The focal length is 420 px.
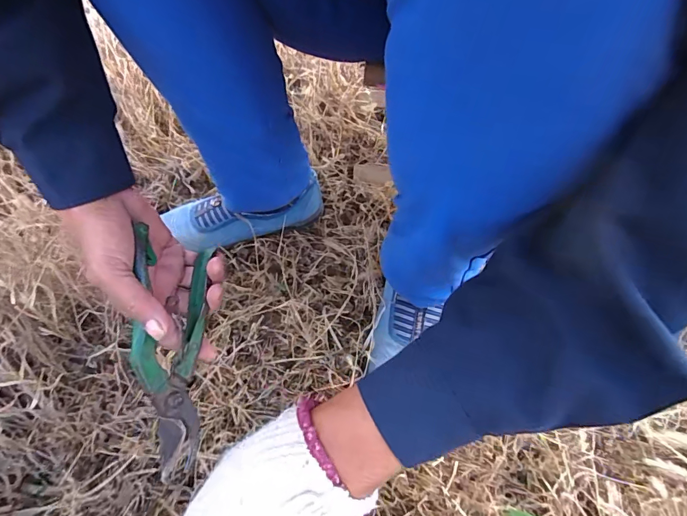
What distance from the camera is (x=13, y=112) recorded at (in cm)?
28.3

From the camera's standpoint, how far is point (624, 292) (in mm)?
194

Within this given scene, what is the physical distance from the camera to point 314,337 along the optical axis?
0.448 metres

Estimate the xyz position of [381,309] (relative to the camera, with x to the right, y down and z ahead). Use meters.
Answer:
(0.041, 0.056, 0.463)

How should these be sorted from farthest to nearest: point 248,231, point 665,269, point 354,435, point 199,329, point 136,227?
point 248,231
point 199,329
point 136,227
point 354,435
point 665,269

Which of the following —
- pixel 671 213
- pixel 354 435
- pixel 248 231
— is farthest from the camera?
pixel 248 231

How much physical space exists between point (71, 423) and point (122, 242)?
18.7 centimetres

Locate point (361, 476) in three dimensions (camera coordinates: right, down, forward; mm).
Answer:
(9, 117, 226)

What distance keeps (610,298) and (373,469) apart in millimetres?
146

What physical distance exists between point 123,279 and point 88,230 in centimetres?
4.4

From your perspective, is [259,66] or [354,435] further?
[259,66]

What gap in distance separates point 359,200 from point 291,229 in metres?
0.108

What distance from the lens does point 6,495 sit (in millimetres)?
347

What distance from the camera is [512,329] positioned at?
0.734 ft

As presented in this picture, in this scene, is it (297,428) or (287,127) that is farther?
(287,127)

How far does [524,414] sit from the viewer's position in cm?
22.1

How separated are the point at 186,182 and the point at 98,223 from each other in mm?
338

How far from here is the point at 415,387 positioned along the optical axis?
0.791 feet

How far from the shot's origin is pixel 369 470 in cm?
22.6

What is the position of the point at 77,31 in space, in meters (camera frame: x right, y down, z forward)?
(-0.192, -0.163, 0.307)

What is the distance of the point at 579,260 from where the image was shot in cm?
20.2

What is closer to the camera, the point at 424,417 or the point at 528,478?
the point at 424,417
